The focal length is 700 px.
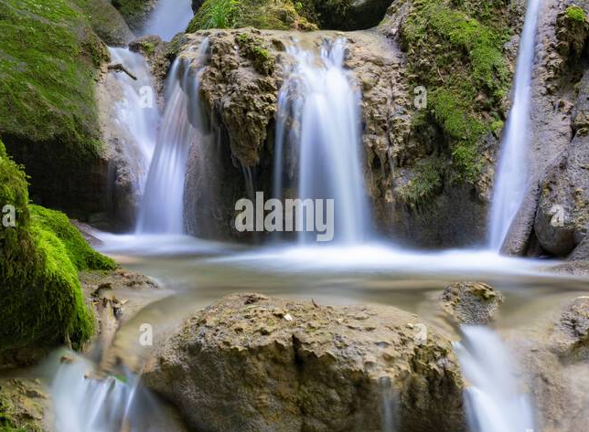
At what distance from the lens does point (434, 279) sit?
21.4 feet

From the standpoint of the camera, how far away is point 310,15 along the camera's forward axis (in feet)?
42.3

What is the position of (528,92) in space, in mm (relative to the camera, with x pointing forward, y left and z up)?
(9035, -2960, 1550)

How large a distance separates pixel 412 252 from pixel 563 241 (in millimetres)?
1787

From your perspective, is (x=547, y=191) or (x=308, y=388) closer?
(x=308, y=388)

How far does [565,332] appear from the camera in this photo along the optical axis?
16.0ft

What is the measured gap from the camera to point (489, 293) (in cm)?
523

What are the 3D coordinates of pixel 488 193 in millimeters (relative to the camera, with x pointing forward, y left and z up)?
(8514, -2343, 264)

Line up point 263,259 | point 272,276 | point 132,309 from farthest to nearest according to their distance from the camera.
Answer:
point 263,259
point 272,276
point 132,309

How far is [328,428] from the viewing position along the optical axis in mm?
4057

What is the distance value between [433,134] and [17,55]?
5712 mm

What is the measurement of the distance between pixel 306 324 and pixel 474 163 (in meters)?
5.02

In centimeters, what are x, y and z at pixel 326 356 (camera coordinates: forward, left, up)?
(408, -19, -83)

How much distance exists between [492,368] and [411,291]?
1.31 m

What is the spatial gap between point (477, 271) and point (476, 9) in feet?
14.2

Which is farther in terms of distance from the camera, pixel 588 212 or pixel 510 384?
pixel 588 212

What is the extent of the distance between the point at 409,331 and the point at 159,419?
1.64 m

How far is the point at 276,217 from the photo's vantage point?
366 inches

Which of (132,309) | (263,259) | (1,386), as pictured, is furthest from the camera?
(263,259)

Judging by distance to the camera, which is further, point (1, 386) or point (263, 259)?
point (263, 259)

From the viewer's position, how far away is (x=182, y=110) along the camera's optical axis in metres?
9.94

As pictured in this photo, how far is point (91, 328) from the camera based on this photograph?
4.64m

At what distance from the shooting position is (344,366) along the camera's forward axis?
4054 millimetres
